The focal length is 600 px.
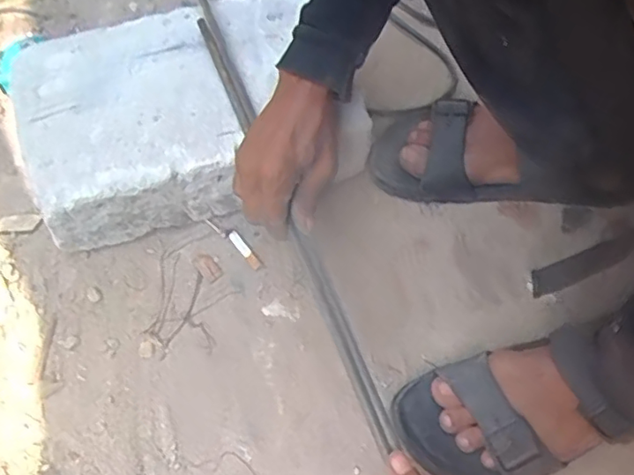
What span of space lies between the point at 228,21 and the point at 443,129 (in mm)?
242

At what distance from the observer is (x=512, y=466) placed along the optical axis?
492 millimetres

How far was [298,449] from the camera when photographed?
0.533 meters

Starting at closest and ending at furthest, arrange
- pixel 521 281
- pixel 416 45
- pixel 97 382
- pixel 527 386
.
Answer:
pixel 527 386
pixel 97 382
pixel 521 281
pixel 416 45

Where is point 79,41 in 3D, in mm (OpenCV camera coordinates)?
(-242, -200, 605)

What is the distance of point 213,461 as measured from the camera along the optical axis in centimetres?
52.6

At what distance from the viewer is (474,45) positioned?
420 mm

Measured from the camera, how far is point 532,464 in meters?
0.490

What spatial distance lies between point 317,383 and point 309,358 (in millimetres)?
25

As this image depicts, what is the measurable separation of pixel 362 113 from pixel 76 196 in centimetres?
26.9

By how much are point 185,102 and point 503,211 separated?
33.9cm

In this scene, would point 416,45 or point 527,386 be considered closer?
point 527,386

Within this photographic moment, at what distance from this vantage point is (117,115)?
0.556 metres

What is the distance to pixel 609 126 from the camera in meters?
0.459

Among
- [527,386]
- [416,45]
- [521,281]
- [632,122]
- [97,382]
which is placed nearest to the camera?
[632,122]

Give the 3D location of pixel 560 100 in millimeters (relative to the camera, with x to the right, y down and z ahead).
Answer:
(179, -101, 450)

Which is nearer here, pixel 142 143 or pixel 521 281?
pixel 142 143

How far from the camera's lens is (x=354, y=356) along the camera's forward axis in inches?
18.75

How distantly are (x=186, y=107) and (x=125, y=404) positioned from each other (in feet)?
0.921

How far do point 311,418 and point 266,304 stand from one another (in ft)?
0.380

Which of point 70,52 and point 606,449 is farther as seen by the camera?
point 70,52

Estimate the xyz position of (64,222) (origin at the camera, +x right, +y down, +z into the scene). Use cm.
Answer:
(-23.2, -1.4, 54.2)

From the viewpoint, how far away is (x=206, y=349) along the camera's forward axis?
568 mm
